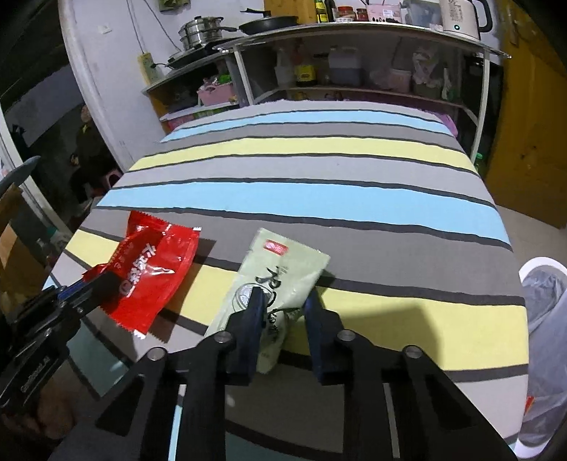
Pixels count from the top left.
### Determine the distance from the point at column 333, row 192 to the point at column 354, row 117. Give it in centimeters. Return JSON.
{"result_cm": 19.0}

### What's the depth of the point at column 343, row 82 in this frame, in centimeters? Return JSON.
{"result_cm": 90.5}

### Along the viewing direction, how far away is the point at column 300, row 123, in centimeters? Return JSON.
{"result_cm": 31.0}

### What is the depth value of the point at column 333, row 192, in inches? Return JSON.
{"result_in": 7.5}

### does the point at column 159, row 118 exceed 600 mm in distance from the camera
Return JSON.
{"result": true}

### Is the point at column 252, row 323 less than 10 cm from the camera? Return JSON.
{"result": true}

